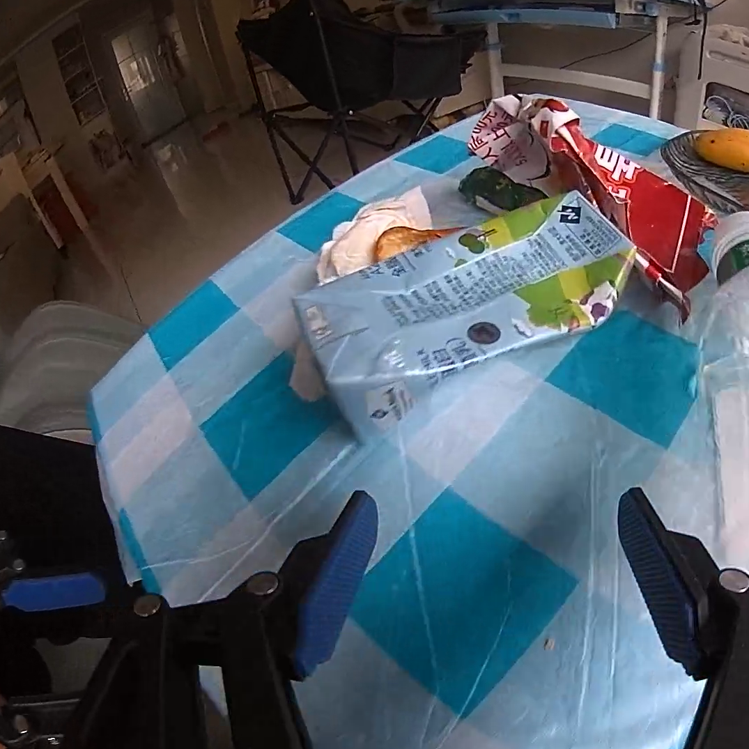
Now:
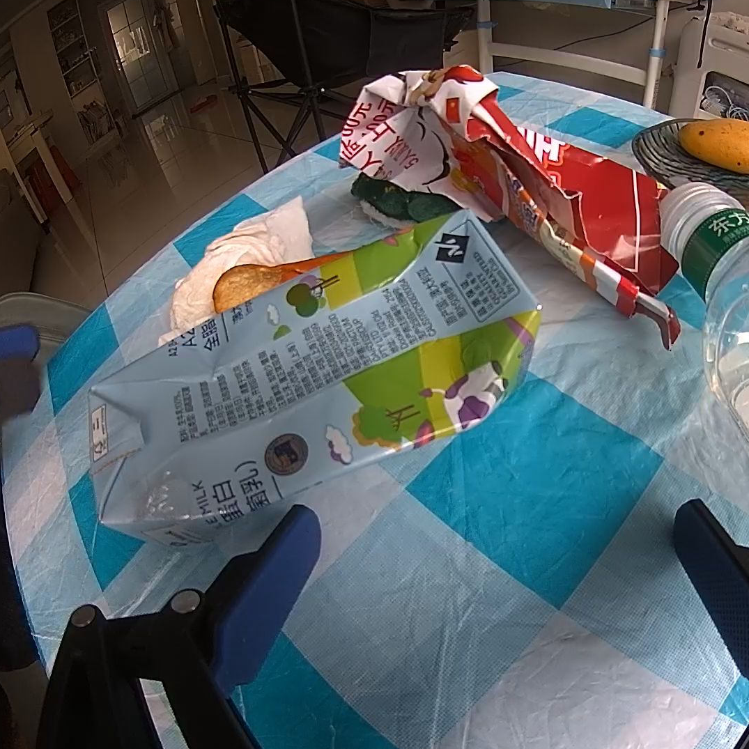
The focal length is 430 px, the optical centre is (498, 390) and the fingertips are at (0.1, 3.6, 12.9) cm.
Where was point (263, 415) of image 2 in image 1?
[458, 313]
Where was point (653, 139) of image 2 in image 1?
[675, 148]
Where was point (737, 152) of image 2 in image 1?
[741, 155]
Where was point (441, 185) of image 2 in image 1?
[541, 183]
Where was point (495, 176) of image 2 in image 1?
[576, 181]
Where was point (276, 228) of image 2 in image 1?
[409, 207]
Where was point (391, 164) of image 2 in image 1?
[505, 160]
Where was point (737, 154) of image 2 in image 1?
[741, 156]
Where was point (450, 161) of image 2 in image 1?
[551, 165]
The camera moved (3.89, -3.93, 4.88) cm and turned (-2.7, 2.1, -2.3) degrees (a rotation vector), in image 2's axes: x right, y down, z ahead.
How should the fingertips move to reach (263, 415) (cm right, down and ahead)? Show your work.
In image 1: (458, 313)
Lens distortion: too large to triangulate
Estimated depth ≈ 9.1 cm
Right of the camera ≈ -5.5 cm
Down from the camera ≈ 0.6 cm
Offset = (right, down, depth) - fingertips = (-5.5, 0.6, 9.1) - (0.1, 3.6, 12.9) = (-5.6, -3.0, -3.8) cm
Would closing now pinch that exact spot? no
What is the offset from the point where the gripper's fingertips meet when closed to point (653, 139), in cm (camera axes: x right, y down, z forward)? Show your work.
In image 1: (675, 148)
Lens distortion: too large to triangulate
Estimated depth ≈ 21.7 cm
Right of the camera ≈ 9.5 cm
Down from the camera ≈ -15.4 cm
Offset = (right, down, depth) - fingertips = (9.5, -15.4, 21.7) - (0.1, 3.6, 12.9) = (9.4, -19.0, 8.8) cm
Would closing now pinch that exact spot? no
